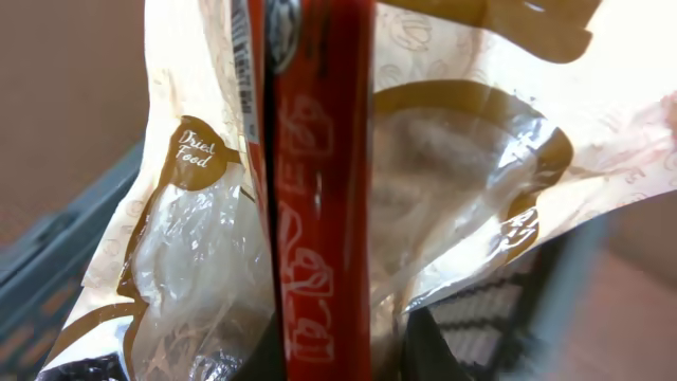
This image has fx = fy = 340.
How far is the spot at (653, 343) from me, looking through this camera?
about 0.449 m
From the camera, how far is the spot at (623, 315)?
about 0.463 m
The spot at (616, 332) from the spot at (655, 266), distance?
about 0.114 m
